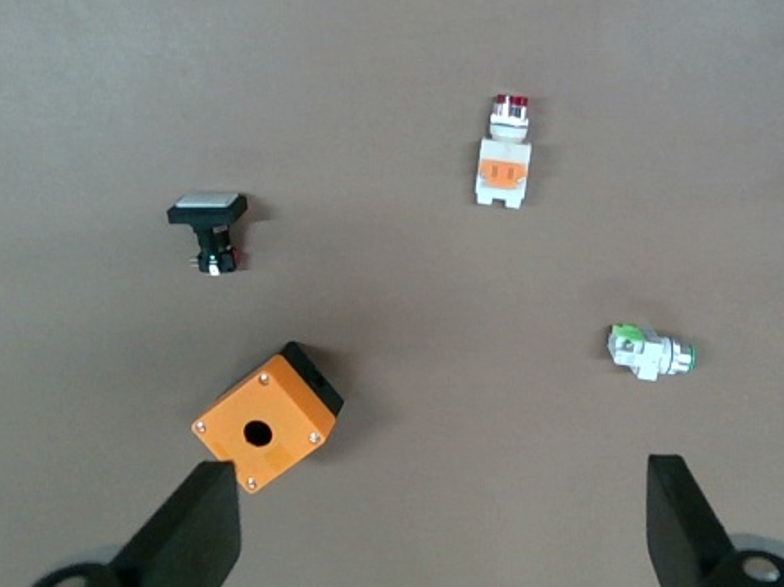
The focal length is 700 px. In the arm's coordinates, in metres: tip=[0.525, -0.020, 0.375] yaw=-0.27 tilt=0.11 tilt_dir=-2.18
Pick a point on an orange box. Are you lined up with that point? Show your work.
Orange box: pixel (276, 417)
Where the gripper would land: (495, 200)
Gap right in the picture ≈ -0.164 m
Gap up in the picture ≈ -0.153 m
Picture right, in the arm's axes = (cos(yaw), sin(yaw)) = (cos(-0.27), sin(-0.27)) = (0.964, -0.267)
Picture up, in the arm's axes = (-sin(yaw), cos(yaw)) = (0.267, 0.964)
Move = gap right × picture right + gap up × picture up = -0.164 × (0.964, -0.267) + (-0.153) × (0.267, 0.964) = (-0.199, -0.104) m
New position = tip + move = (0.525, -0.020) + (-0.199, -0.104) = (0.326, -0.124) m
Length of the move = √((-0.199)² + (-0.104)²) = 0.225 m
Lined up (within 0.02 m)? 0.225 ≥ 0.02, so no
